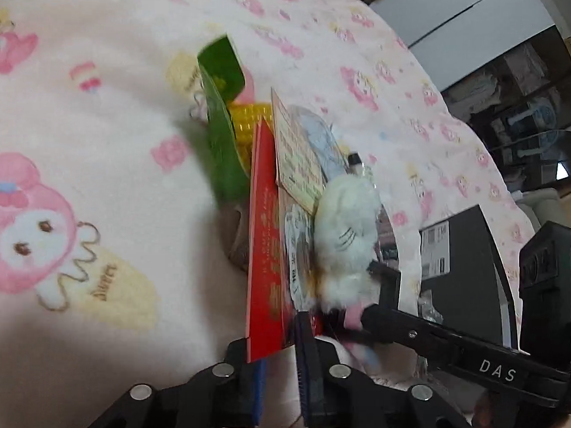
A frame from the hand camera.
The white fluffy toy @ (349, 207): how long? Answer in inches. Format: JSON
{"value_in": 3.4}
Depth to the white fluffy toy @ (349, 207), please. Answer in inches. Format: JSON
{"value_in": 6.1}
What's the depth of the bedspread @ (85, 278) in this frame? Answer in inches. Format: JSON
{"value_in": 3.1}
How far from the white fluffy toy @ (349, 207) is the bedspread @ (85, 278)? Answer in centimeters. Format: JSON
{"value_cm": 14.0}
